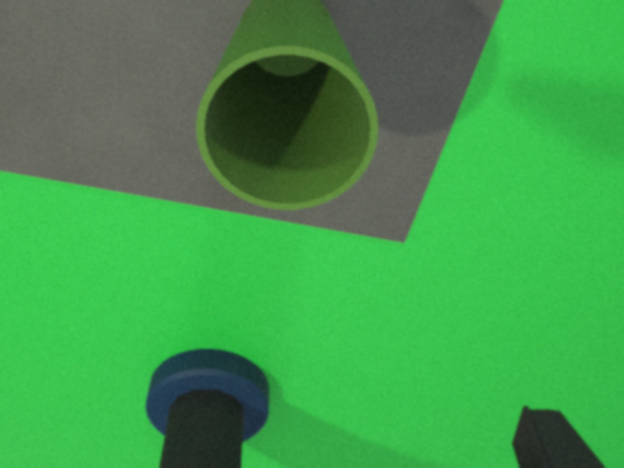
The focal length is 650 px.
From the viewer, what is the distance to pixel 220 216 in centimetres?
40.0

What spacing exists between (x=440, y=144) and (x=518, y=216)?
0.252 feet

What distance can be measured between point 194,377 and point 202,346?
0.078 feet

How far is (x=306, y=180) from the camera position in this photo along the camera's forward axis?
273 mm

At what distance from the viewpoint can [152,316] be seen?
1.467 ft

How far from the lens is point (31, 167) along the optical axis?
0.373 meters

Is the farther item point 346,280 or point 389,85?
point 346,280

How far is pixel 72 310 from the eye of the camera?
44.1 cm

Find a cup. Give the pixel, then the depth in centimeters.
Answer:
(286, 109), 31.6 centimeters

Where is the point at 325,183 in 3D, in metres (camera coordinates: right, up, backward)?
(0.006, 0.020, -0.266)

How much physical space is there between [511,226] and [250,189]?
213mm

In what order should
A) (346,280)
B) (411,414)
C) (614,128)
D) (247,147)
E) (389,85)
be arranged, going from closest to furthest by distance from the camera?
(247,147), (389,85), (614,128), (346,280), (411,414)

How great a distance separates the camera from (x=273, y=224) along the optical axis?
0.405 metres

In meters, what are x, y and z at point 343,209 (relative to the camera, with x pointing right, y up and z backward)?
(0.019, 0.015, -0.398)

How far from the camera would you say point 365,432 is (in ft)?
1.740

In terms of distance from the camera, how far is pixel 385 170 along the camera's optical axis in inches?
15.05

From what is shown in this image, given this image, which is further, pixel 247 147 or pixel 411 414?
pixel 411 414

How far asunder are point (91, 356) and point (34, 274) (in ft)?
0.262
